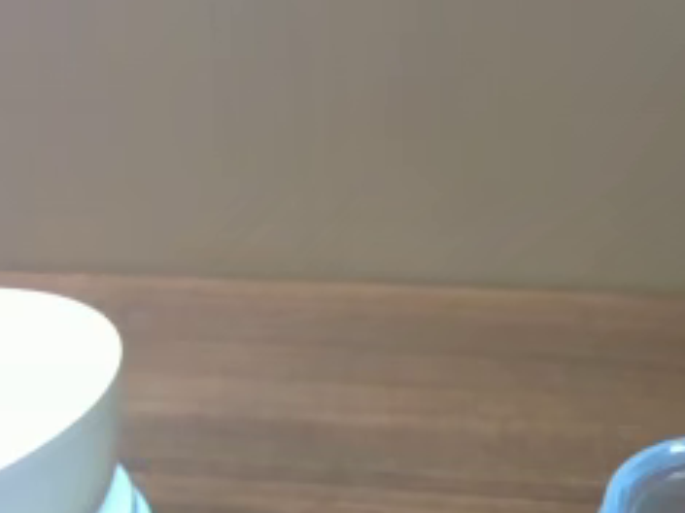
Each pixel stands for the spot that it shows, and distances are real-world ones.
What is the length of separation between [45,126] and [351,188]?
206 mm

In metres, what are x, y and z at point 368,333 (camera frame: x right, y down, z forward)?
(0.018, 0.047, 0.585)

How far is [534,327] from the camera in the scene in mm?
567

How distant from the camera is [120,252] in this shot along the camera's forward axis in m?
0.71

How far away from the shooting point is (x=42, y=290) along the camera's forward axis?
0.69 metres

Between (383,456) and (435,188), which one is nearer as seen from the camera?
(383,456)

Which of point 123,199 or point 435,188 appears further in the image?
point 123,199

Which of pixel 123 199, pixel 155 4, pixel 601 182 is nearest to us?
pixel 601 182

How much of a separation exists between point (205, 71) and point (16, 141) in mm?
147

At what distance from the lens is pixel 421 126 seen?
1.989 feet

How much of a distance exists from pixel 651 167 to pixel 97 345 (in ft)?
1.16

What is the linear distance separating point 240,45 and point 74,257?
0.20m

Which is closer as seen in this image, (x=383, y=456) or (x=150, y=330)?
(x=383, y=456)

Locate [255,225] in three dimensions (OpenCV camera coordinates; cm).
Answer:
(-5.4, -1.9, 66.7)

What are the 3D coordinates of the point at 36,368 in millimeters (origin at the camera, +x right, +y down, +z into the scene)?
(-117, 45, 406)

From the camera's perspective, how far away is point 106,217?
699mm

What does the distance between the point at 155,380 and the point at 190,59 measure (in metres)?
0.21

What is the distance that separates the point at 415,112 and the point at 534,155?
0.08 m

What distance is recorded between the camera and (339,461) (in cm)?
45.9

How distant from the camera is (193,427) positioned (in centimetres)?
50.4

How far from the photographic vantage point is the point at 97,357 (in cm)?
36.7

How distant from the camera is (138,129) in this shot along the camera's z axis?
66.6 centimetres

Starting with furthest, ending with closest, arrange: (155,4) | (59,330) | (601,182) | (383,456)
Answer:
(155,4)
(601,182)
(383,456)
(59,330)
